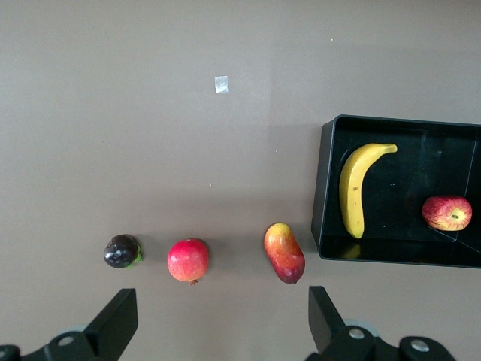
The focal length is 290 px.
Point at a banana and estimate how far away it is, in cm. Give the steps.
Position in the image: (366, 154)
Opposite edges: (343, 222), (376, 144)
Size in the image = sqrt((376 - 343)^2 + (222 - 144)^2) = 85 px
Real size ≈ 15.9 cm
Depth = focal length * real size / size in the image = 290 * 15.9 / 85 = 54.2 cm
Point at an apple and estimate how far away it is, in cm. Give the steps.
Position in the image: (445, 212)
Opposite edges: (446, 195), (446, 230)
Size in the image = 230 - 195 = 35 px
Real size ≈ 6.5 cm
Depth = focal length * real size / size in the image = 290 * 6.5 / 35 = 53.9 cm
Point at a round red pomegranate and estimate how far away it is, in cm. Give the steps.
Position in the image: (188, 259)
Opposite edges: (187, 239), (187, 281)
Size in the image = 281 - 239 = 42 px
Real size ≈ 7.7 cm
Depth = focal length * real size / size in the image = 290 * 7.7 / 42 = 53.2 cm
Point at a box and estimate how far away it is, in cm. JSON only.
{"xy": [437, 161], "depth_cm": 56.3}
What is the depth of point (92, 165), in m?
0.560
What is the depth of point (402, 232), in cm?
58.7
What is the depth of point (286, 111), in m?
0.546
